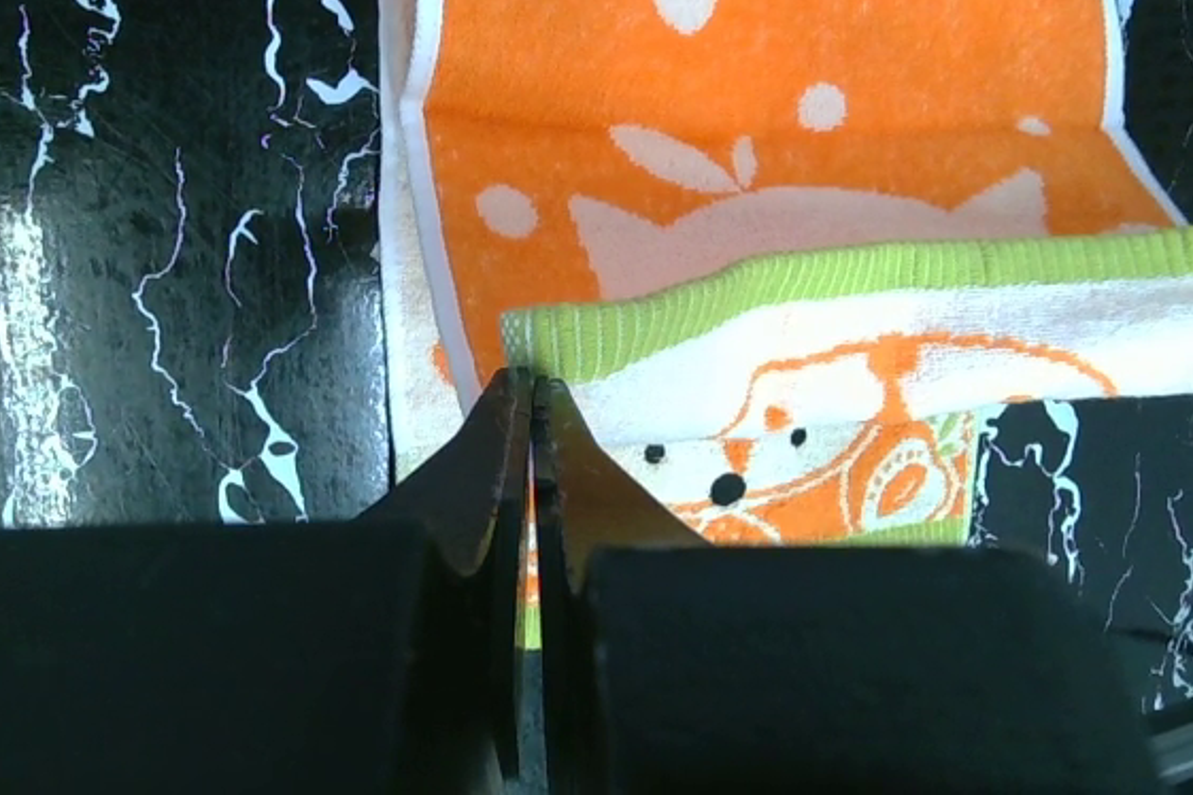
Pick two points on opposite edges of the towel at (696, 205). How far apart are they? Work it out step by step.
Real size ≈ 24.7 cm
Edge pixels: (381, 205), (1170, 205)
Size in pixels = 1170 − 381 = 789 px
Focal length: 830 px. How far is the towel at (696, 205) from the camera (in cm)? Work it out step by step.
Depth = focal length × real size / size in pixels = 830 × 24.7 / 789 = 26.0 cm
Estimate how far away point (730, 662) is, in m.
0.032
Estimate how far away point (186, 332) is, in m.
0.232
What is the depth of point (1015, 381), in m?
0.213
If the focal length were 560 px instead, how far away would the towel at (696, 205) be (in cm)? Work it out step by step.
Depth = focal length × real size / size in pixels = 560 × 24.7 / 789 = 17.5 cm
